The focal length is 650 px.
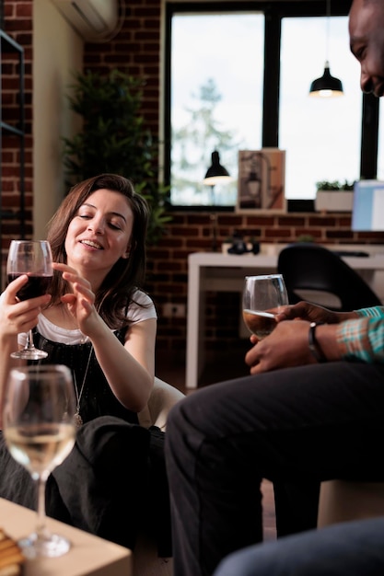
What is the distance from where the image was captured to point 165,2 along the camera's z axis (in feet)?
17.1

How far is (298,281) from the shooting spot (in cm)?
333

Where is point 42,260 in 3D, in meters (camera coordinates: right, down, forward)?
(-0.32, -0.06, 1.38)

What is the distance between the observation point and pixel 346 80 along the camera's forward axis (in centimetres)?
520

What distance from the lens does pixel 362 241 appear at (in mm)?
5137

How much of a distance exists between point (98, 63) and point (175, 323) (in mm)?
2187

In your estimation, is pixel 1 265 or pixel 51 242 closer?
pixel 51 242

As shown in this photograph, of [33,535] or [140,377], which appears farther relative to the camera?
[140,377]

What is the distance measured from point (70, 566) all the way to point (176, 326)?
456 cm

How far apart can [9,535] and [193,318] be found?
3.02 m

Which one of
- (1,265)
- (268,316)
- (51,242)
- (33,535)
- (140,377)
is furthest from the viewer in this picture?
(1,265)

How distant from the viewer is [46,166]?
14.5 ft

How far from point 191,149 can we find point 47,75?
1.39 metres

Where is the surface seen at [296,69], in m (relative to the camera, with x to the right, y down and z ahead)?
(0.85, -1.77, 5.25)

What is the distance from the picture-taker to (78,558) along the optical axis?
0.77 metres

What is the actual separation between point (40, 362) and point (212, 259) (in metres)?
2.20

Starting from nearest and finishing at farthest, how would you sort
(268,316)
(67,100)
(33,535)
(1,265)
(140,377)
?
(33,535), (268,316), (140,377), (1,265), (67,100)

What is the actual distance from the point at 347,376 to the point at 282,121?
4501 millimetres

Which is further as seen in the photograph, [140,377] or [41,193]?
[41,193]

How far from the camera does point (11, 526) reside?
0.86 meters

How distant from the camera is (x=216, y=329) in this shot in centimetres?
531

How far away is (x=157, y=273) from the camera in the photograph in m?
5.27

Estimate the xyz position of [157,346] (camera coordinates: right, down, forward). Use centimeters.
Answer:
(-28, 48, 537)
